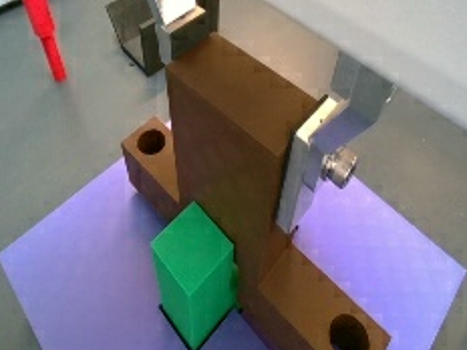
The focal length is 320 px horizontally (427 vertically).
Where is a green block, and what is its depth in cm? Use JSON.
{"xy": [194, 258], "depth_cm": 15.5}
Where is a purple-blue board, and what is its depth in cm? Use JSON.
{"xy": [83, 278], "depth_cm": 20.7}
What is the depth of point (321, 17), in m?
0.07
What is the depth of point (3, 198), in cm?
30.4
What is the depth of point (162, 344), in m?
0.19
